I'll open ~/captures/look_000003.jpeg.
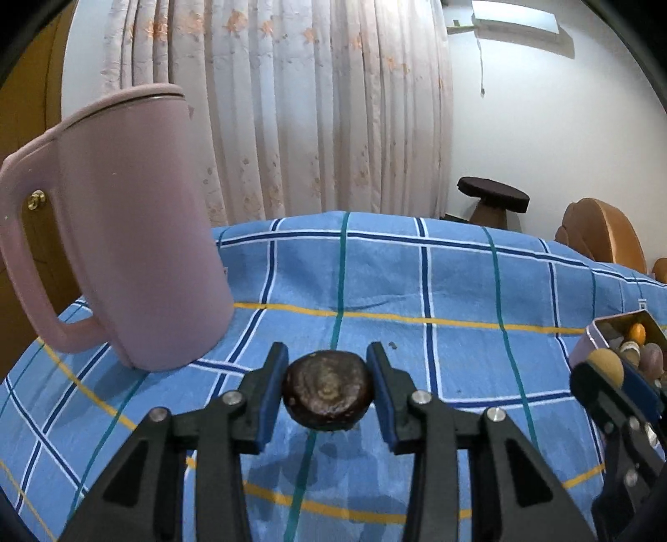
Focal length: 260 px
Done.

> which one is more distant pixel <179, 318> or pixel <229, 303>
Pixel <229, 303>
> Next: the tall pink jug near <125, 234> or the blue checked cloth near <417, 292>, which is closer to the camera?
The tall pink jug
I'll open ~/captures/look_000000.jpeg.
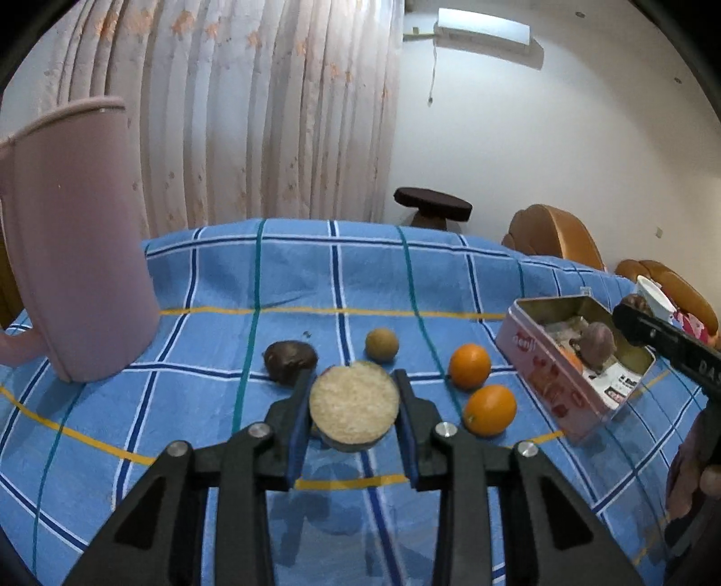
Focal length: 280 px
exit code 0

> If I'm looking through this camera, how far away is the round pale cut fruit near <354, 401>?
9.6 cm
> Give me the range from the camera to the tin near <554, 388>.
18.1 cm
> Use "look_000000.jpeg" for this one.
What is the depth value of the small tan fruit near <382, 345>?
21.3 cm
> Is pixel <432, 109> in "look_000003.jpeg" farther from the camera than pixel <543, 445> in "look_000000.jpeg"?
Yes
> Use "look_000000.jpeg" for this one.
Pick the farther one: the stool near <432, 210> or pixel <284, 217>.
The stool near <432, 210>
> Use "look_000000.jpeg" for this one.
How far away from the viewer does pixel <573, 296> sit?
27.5 cm
